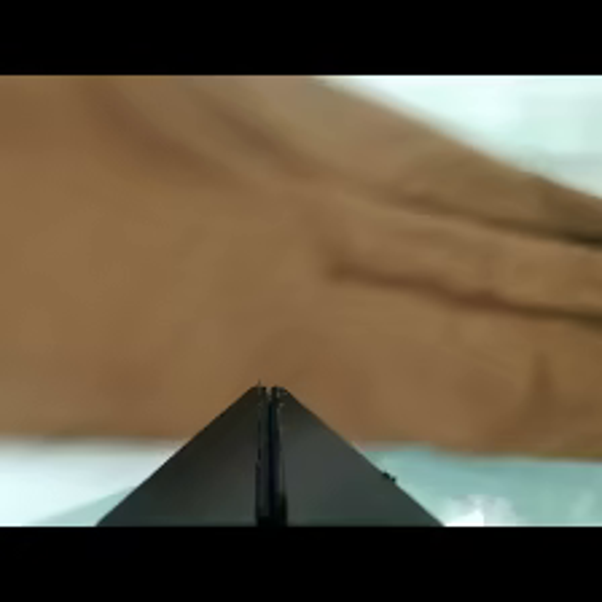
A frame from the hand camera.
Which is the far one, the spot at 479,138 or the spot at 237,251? The spot at 479,138.
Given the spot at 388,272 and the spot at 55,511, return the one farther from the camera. The spot at 388,272.
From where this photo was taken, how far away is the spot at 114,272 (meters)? 0.28 m.
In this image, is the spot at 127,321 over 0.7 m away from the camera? No.
